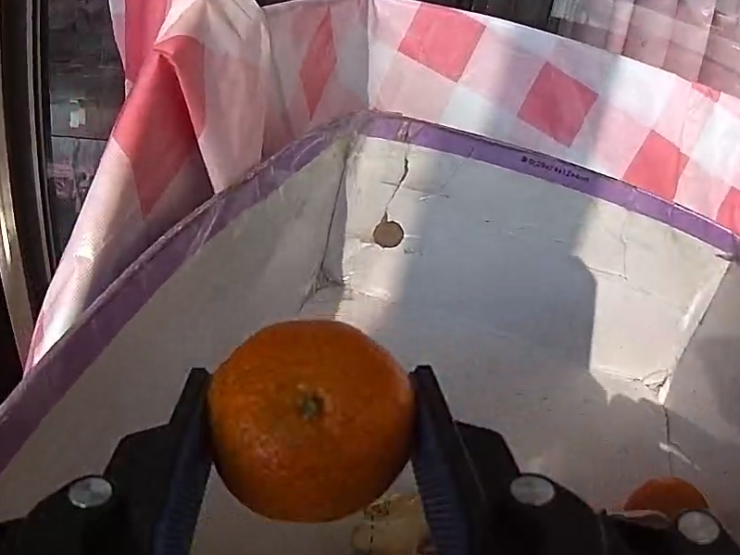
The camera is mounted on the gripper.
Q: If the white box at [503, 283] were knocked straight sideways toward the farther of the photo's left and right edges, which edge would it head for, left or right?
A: left
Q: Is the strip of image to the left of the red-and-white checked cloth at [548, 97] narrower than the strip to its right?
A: no
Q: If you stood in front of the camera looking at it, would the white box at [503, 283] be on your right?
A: no
